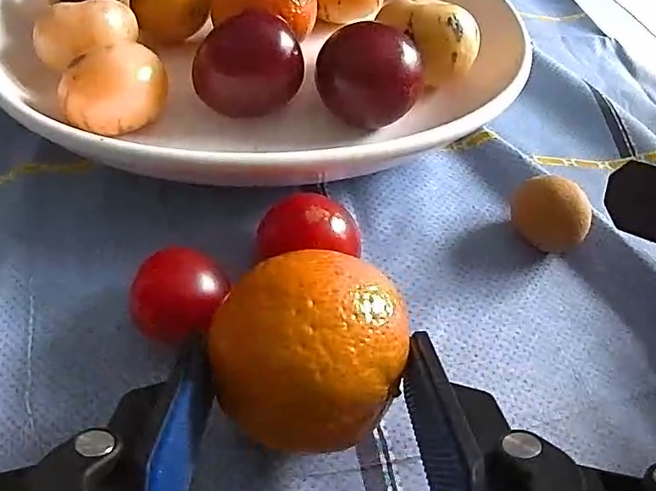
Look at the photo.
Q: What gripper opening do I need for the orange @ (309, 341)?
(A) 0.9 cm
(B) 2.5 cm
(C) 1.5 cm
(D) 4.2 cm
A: (D) 4.2 cm
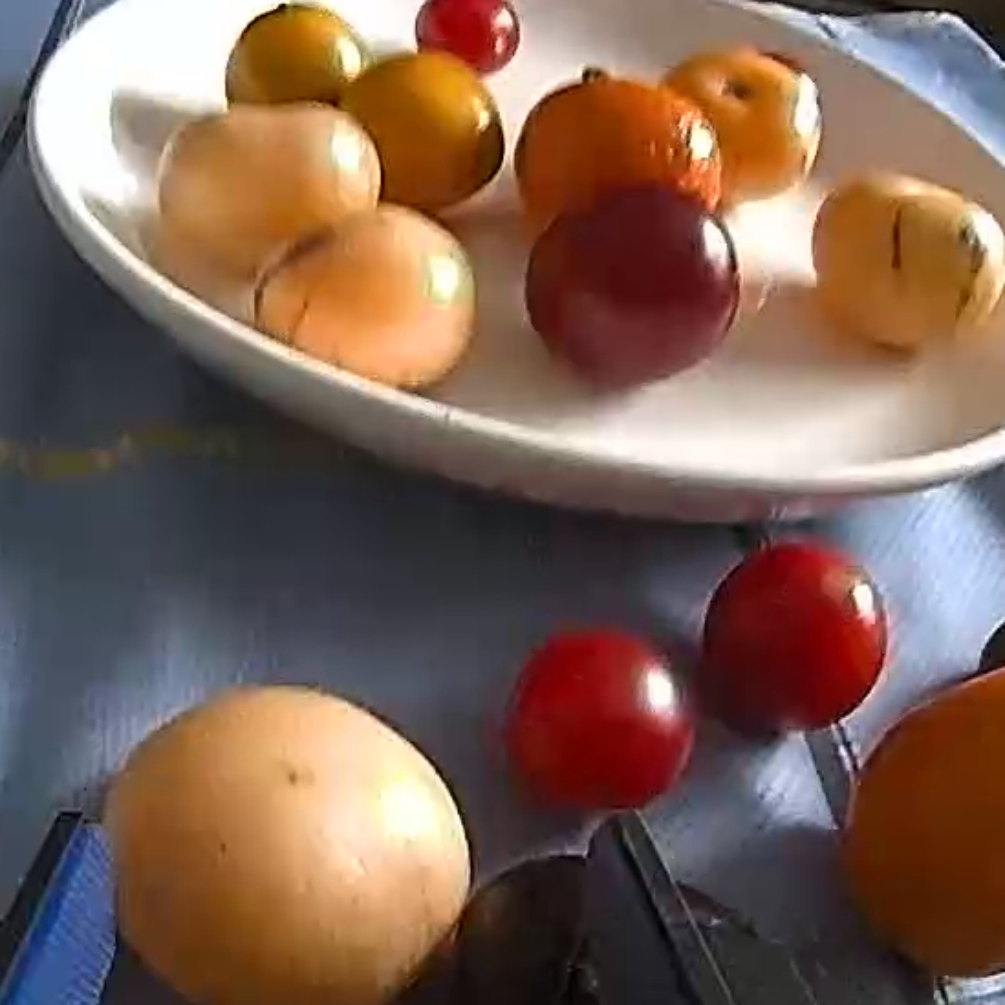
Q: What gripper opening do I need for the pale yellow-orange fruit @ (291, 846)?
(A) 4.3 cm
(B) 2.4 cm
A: (A) 4.3 cm
